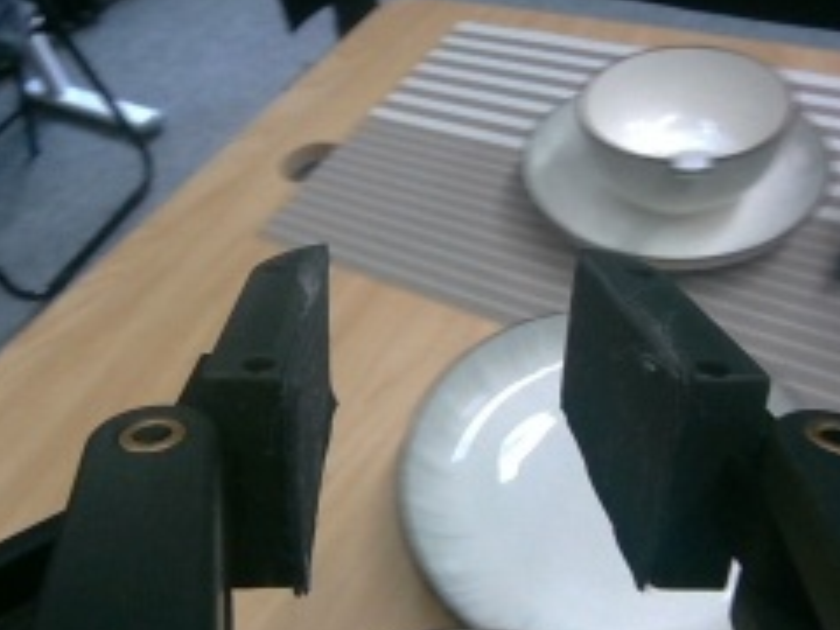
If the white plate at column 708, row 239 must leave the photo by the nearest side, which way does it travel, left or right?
Right

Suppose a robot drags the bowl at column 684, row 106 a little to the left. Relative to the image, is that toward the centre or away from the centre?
Toward the centre

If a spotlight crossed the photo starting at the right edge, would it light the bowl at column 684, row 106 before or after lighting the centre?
Before

